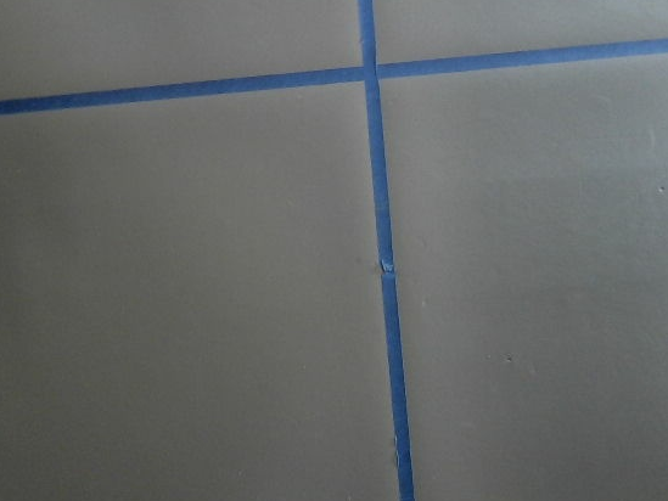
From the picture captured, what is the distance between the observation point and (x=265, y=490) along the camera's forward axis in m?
0.388

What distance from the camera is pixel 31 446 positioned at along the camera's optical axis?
387 millimetres

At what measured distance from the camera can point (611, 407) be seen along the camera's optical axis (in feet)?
1.267

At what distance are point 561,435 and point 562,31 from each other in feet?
0.895

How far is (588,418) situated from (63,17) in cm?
44.7

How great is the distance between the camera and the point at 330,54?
37.8cm

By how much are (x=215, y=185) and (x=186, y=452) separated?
18.3 centimetres

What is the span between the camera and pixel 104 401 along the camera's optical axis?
1.264 feet

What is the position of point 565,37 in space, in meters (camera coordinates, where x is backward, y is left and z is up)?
(-0.379, -0.155, 0.143)

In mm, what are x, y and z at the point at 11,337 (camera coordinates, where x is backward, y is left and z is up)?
(-384, 220, -59)

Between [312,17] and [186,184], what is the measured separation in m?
0.140

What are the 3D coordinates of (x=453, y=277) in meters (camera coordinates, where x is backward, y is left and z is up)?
(-0.384, -0.080, -0.018)

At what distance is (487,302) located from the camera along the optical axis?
384 millimetres

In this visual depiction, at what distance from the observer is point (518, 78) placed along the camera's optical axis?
1.245ft

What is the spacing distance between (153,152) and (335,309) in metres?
0.162

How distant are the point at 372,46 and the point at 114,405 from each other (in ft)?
0.982

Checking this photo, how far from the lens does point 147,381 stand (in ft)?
1.263

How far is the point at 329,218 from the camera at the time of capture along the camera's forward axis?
0.382 metres
